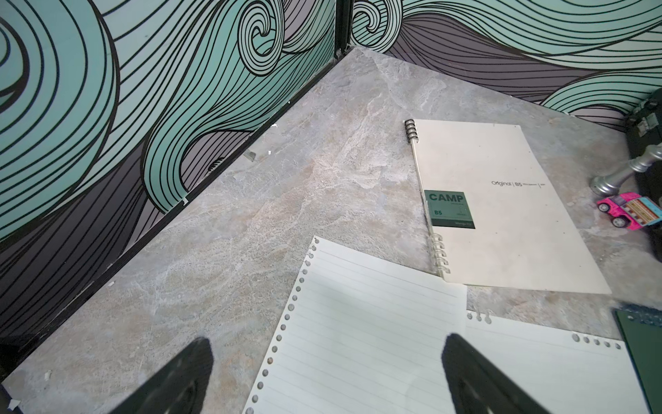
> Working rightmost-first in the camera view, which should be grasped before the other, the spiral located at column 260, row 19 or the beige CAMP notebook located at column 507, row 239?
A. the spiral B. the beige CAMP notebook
B. the beige CAMP notebook
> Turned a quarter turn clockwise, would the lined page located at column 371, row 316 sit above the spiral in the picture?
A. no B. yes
A. no
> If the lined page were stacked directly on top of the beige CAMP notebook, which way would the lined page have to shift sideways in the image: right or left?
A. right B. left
A. right
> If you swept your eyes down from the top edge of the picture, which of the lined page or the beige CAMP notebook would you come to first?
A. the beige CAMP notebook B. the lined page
A. the beige CAMP notebook
